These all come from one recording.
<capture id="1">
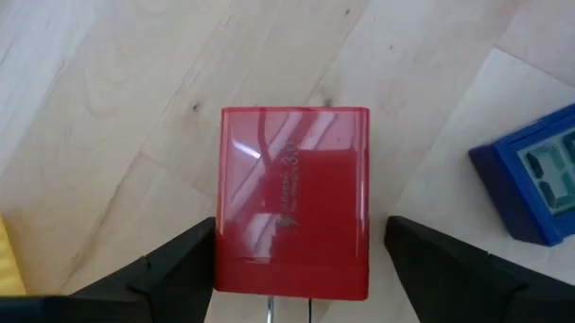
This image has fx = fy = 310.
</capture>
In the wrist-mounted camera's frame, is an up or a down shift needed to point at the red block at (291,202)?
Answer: Up.
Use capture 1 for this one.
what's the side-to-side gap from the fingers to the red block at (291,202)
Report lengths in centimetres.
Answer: Left: 0.5cm.
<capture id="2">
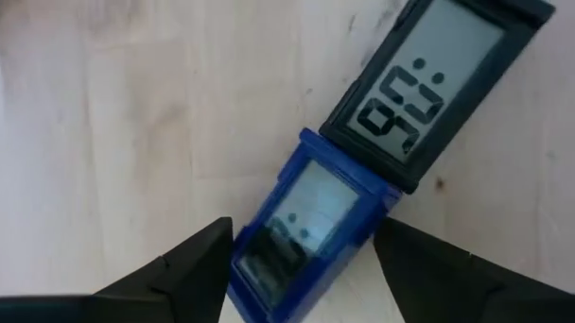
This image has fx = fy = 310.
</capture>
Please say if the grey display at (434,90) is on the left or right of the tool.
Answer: Right.
